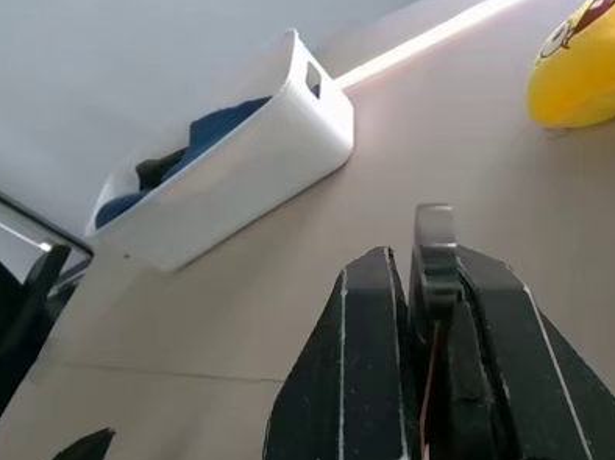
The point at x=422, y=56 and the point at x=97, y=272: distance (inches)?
~20.0 inches

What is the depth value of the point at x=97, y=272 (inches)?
Maybe 31.8 inches.

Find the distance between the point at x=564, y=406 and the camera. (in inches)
Depth: 2.4 inches.

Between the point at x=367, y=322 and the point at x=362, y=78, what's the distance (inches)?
Roughly 21.1 inches in a straight line.

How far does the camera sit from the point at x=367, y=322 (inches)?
2.8 inches from the camera.

